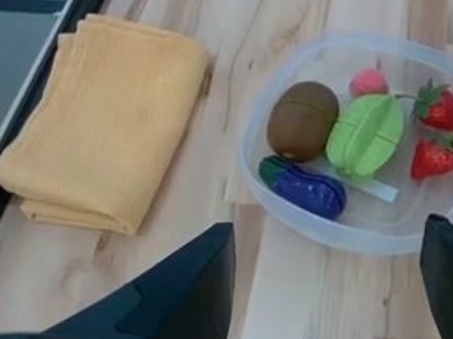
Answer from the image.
How wide should I open the fingers to get around the green fruit?
Answer:
48 mm wide.
i need the depth for the green fruit
Answer:
350 mm from the camera.
For my lab report, what is the width of the dark purple eggplant?
Answer:
About 27 mm across.
Quick check: how far is the green fruit at pixel (369, 126) from the dark purple eggplant at pixel (303, 187)?
Answer:
Best guess: 67 mm.
How long is the green fruit, as best you can tell?
Answer:
About 69 mm.
